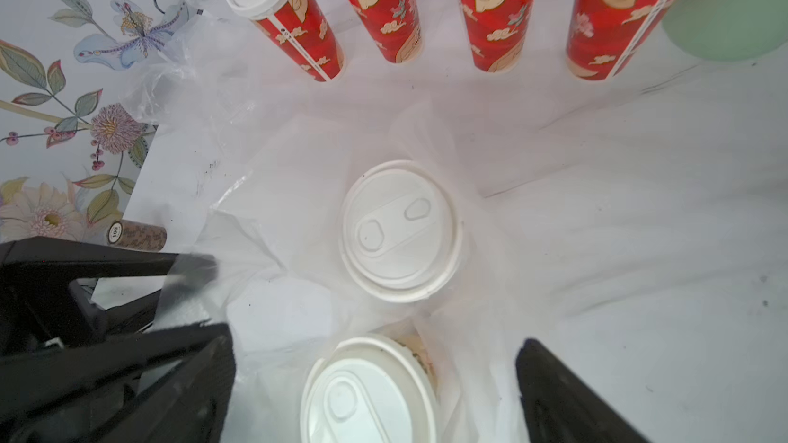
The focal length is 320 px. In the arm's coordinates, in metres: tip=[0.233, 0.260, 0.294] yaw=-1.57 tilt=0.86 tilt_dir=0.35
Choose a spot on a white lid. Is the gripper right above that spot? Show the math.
White lid: at (400, 238)
Going straight down, the gripper lands at: (467, 313)
Gap right in the image ≈ -0.019 m
Gap up in the image ≈ 0.048 m
Image right, in the arm's axes = (cos(yaw), sin(yaw)) = (cos(-1.57), sin(-1.57)) = (0.001, -1.000)
Image up, in the arm's axes = (-sin(yaw), cos(yaw)) = (1.000, 0.001)
Move = gap right · image right + gap up · image up = -0.019 · (0.001, -1.000) + 0.048 · (1.000, 0.001) = (0.048, 0.019) m
Target = tip + move = (0.233, 0.260) + (0.048, 0.019) = (0.281, 0.279) m
Length of the move = √(0.048² + 0.019²) = 0.052 m
Lined up (within 0.02 m)? 0.052 ≥ 0.02, so no
